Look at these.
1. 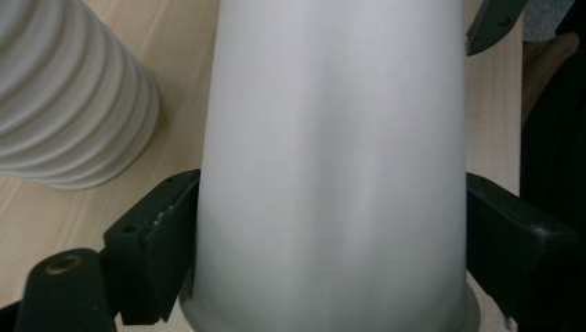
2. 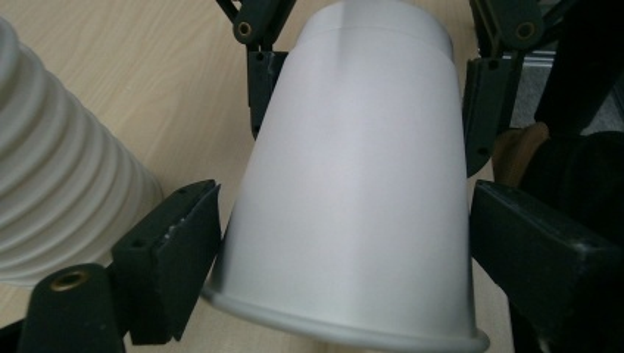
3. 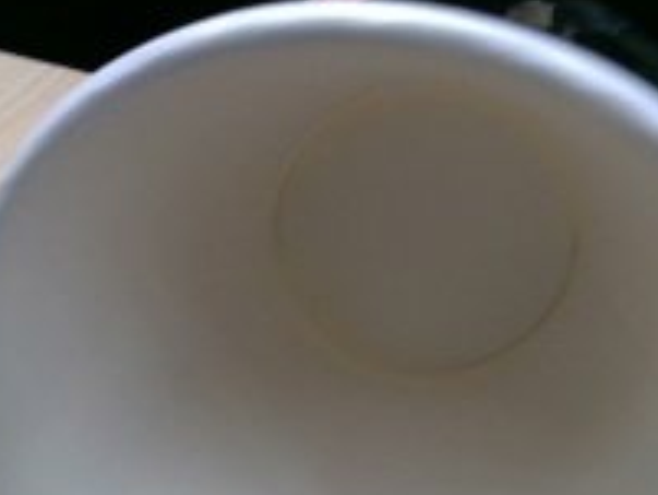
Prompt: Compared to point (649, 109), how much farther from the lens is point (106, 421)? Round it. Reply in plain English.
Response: Depth difference is 2 centimeters.

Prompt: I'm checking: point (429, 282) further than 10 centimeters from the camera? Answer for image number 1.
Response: no

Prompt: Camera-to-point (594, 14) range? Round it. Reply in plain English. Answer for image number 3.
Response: Approximately 18 centimeters.

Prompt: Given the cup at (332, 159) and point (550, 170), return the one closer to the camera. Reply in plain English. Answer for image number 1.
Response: The cup at (332, 159) is closer.

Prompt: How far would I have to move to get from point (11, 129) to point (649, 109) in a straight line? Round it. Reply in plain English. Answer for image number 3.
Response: They're about 43 centimeters apart.

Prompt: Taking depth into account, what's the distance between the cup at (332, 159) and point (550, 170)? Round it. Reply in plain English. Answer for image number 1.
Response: About 21 centimeters.

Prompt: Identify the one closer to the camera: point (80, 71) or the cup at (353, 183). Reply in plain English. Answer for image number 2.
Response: Pretty sure it's the cup at (353, 183).

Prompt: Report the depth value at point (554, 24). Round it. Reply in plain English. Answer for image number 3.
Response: The depth is 18 centimeters.

